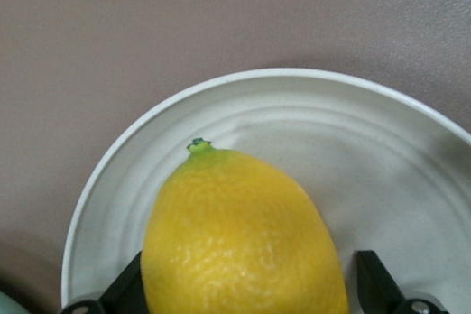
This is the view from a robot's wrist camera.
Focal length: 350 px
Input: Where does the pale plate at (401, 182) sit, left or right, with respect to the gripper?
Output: Right
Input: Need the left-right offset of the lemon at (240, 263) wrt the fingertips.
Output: Left by 1 mm
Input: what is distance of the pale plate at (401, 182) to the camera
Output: 136 mm
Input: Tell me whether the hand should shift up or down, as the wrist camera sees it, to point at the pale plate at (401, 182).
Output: Up
